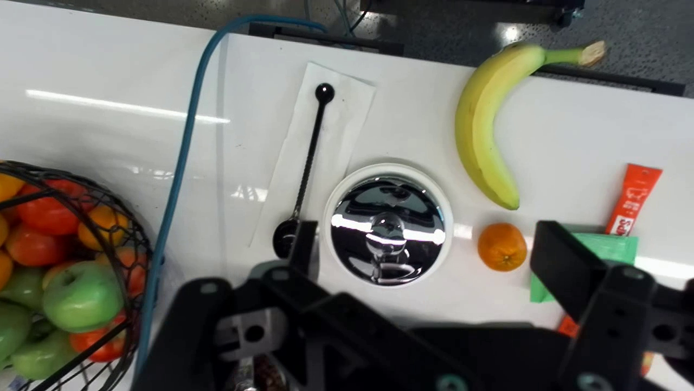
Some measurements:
Between the countertop at (572,138) and the chrome-topped disc at (388,224), how far is it? No need to be exact.
0.22 metres
Estimate the camera's range to the chrome-topped disc at (388,224). No need to be exact.
0.44 metres
depth from camera for the countertop at (572,138)
No need to be exact.
0.42 metres
The spot at (358,143) and the spot at (300,195): distance? No need to be exact.
0.09 metres
I want to know how far the spot at (77,71) is from the camera. No need to be exact.
0.47 metres
depth of the spot at (225,201)
No need to be exact.
0.49 metres
